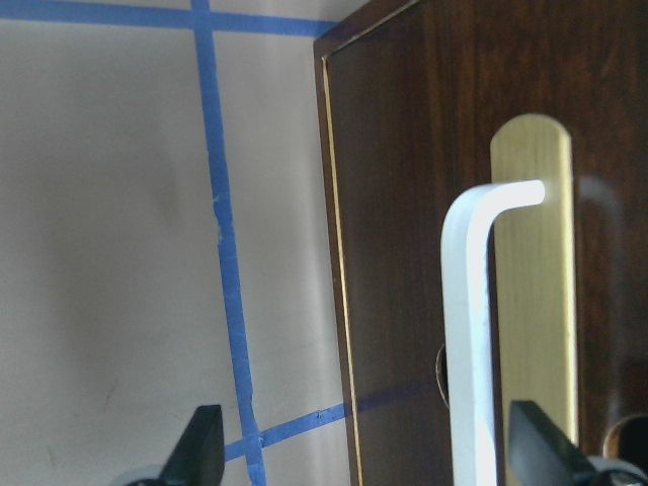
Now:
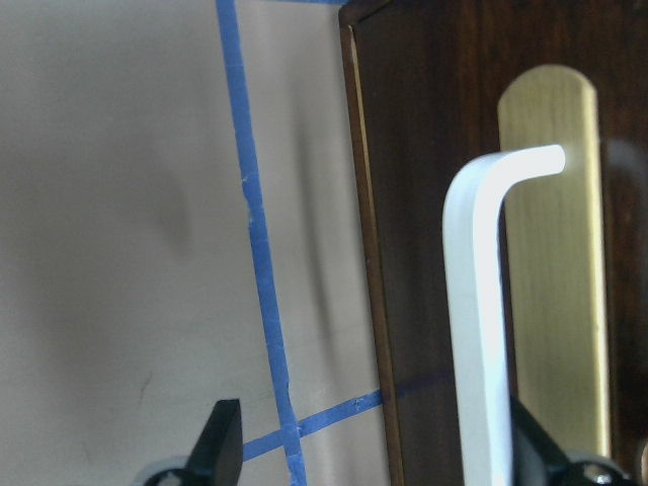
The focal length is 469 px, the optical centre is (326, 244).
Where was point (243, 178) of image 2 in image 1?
[214, 198]
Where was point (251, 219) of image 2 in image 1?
[221, 237]
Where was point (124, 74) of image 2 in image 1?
[102, 97]
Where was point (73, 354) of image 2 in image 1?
[42, 361]
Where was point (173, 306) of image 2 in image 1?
[141, 318]
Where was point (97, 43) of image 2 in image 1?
[78, 68]
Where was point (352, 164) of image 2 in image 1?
[322, 187]
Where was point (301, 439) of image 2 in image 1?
[263, 449]
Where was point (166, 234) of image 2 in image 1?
[137, 249]
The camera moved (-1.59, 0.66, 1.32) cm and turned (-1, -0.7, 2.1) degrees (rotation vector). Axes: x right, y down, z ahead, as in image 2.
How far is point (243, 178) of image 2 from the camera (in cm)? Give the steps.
In image 1: (214, 198)
Lens distortion: small
With the camera's turn undone = (214, 198) rotated by (1, 0.7, -2.1) degrees = (218, 194)
Disparity in x = 218 - 243 = -25 px
Pixels from centre = 218 - 326 = -108 px
Depth = (focal length * move right - pixels from centre * move ahead) / disparity = (469 * (-1.59) - (-108) * 1.32) / (-25) = (-745.71 - (-142.56)) / (-25) = -603.15 / (-25) = 24.1 cm
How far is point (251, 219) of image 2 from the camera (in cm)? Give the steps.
In image 1: (221, 237)
Lens distortion: small
With the camera's turn undone = (221, 237) rotated by (1, 0.7, -2.1) degrees = (227, 233)
Disparity in x = 227 - 251 = -24 px
Pixels from centre = 227 - 326 = -99 px
Depth = (focal length * move right - pixels from centre * move ahead) / disparity = (469 * (-1.59) - (-99) * 1.32) / (-24) = (-745.71 - (-130.68)) / (-24) = -615.03 / (-24) = 25.6 cm
